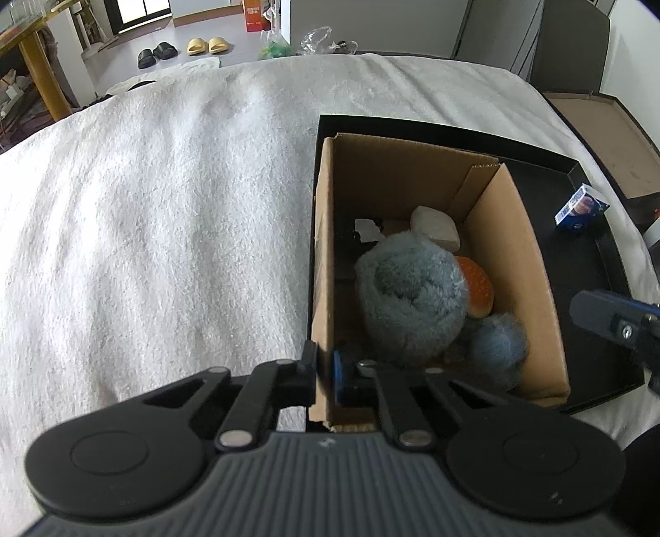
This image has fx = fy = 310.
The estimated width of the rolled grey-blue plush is 6.9 cm.
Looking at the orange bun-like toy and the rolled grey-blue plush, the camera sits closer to the rolled grey-blue plush.
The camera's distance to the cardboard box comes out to 19.7 cm.
